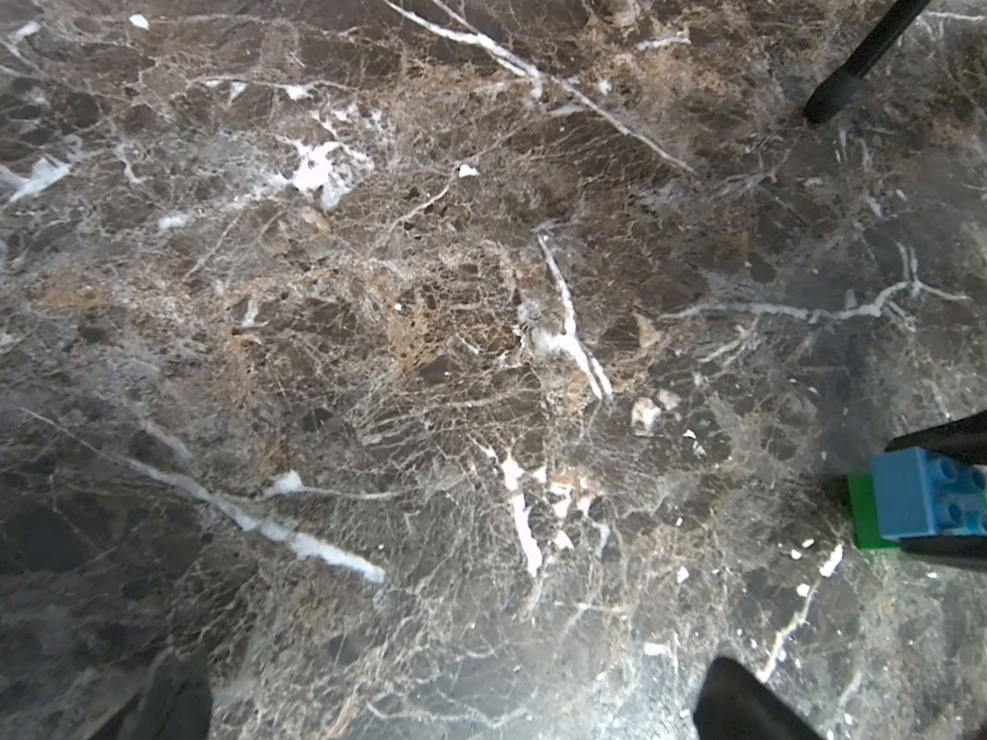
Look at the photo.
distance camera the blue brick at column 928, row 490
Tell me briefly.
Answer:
It's 20.8 centimetres away.
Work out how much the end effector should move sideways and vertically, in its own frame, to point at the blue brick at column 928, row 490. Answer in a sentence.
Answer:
Move the gripper 18.4 centimetres to the right and 4.4 centimetres down.
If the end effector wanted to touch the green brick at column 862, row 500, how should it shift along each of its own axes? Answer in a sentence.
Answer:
The gripper should go 18.4 centimetres to the right, 6.8 centimetres down and 12.9 centimetres forward.
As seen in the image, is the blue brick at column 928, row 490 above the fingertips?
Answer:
Yes.
